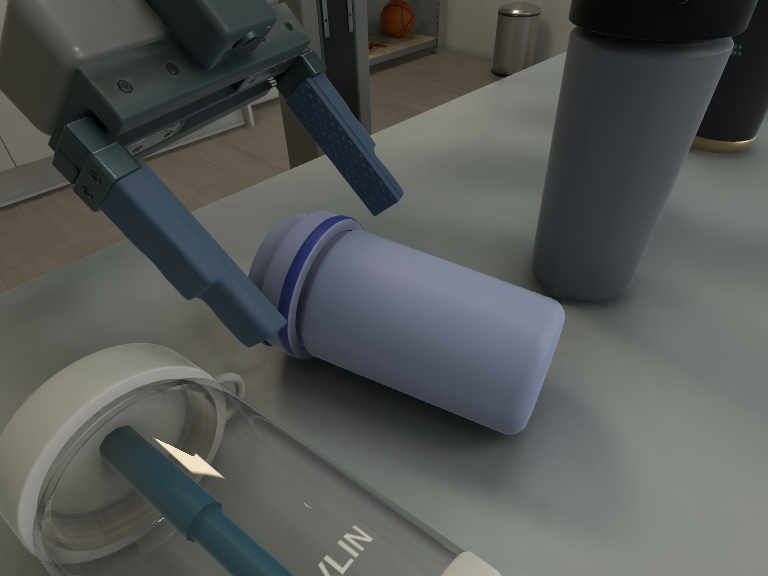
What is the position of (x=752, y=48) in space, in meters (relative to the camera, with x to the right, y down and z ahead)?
(0.291, -0.189, 0.386)

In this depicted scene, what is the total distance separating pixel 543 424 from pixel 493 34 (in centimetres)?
359.3

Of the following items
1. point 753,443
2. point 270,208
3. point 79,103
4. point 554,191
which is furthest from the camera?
point 270,208

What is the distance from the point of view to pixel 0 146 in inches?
70.52

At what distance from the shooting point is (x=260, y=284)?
0.223 m

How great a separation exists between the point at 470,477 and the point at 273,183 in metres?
0.300

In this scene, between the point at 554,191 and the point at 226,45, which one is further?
the point at 554,191

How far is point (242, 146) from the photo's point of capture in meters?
2.324

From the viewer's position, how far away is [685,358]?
25.4 cm

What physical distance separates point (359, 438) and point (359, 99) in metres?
0.913

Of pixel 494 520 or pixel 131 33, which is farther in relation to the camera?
pixel 494 520

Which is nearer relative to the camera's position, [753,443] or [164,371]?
[164,371]

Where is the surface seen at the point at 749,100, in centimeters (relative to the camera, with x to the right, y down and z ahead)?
(30.5, -15.7, 40.7)

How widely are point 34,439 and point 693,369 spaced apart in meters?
0.281

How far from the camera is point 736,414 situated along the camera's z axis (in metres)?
0.227

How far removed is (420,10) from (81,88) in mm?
3978

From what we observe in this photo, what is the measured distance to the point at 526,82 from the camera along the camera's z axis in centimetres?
60.8

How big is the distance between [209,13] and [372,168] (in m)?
0.106

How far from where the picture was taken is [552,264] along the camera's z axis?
282 millimetres

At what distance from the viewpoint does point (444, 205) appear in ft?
1.249

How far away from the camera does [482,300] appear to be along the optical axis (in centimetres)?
19.8

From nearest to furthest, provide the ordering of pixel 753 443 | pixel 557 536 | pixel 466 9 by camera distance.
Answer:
pixel 557 536, pixel 753 443, pixel 466 9

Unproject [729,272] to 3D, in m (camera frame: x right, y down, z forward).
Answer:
(0.218, -0.010, 0.308)
